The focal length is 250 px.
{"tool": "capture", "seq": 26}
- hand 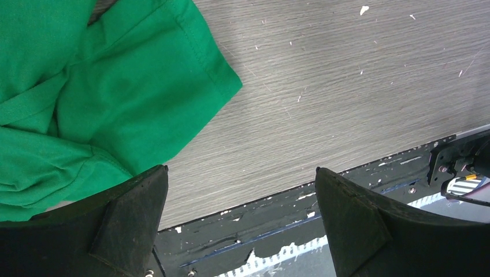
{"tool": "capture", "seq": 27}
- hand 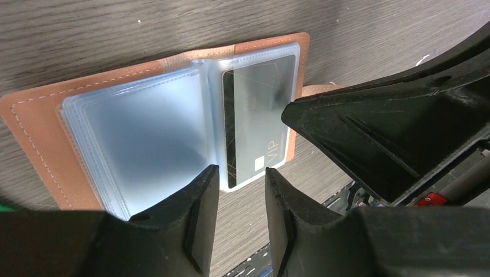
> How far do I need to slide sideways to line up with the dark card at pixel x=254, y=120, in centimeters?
Right by 0.9 centimeters.
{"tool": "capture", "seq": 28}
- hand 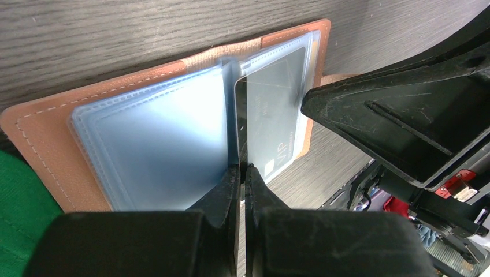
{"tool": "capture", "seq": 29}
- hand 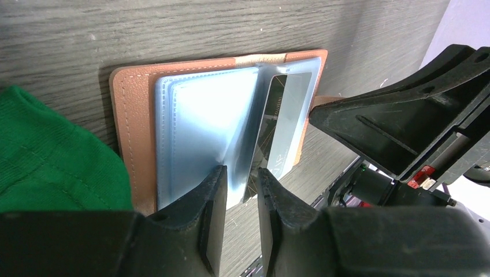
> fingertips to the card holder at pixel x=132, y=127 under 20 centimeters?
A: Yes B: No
A
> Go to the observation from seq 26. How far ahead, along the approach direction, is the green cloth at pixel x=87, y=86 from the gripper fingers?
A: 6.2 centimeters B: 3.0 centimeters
A
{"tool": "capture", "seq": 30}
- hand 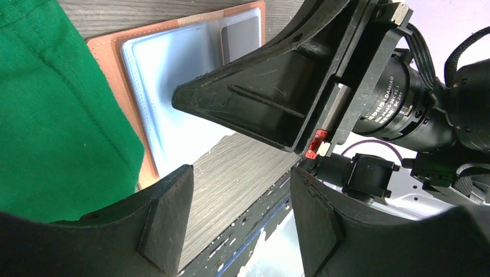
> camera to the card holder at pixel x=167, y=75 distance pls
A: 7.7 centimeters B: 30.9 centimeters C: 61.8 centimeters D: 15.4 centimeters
D
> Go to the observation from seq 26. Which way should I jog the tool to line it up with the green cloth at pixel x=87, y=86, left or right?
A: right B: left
B
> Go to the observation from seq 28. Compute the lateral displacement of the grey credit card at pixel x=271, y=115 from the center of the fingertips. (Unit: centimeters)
Right by 1.8 centimeters.
